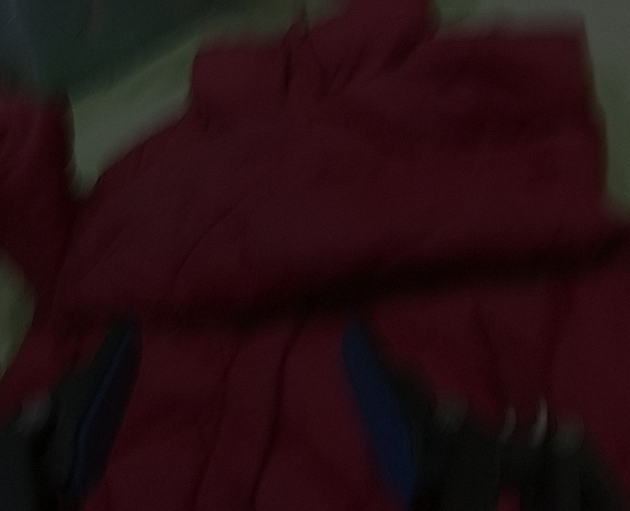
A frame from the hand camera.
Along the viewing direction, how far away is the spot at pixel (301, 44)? Maybe 36.1cm.
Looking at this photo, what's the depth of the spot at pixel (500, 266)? Somewhere near 19.6cm.
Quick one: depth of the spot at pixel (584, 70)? It's about 21.8cm away.
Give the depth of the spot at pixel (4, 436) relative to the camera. Its depth is about 5.9cm.
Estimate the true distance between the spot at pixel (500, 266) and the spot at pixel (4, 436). 20.1cm or so.
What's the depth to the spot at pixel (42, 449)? Looks like 6.3cm.
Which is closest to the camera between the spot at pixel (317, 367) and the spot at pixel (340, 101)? the spot at pixel (317, 367)
